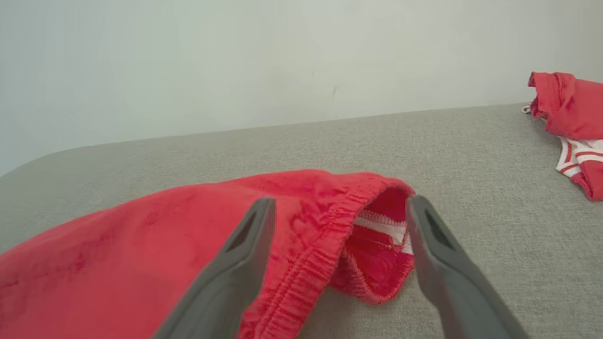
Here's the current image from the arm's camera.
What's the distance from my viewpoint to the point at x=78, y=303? Its depth is about 18.7 centimetres.
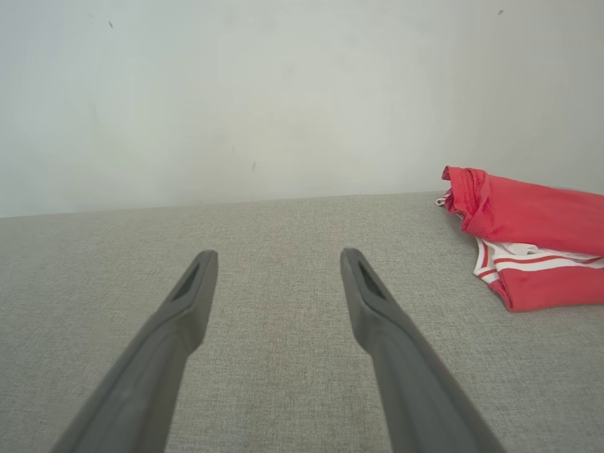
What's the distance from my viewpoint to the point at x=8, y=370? Its depth is about 19.9 centimetres.
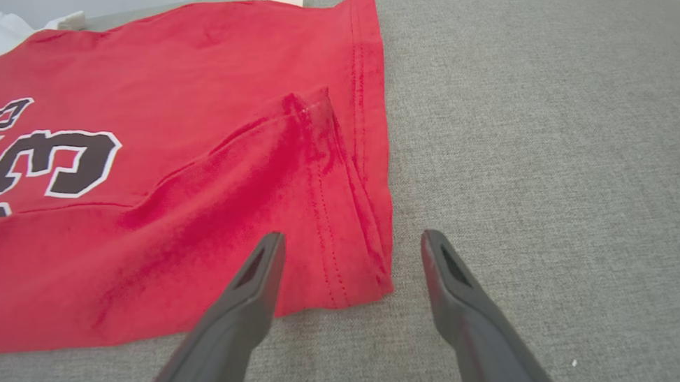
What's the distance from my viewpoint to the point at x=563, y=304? Its depth is about 11.8 centimetres.
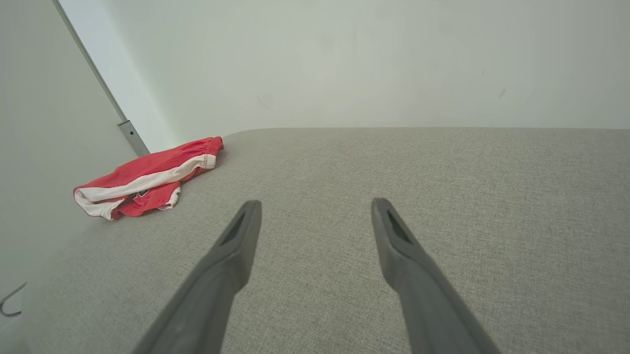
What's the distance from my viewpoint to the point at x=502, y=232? Its depth is about 19.2 centimetres.
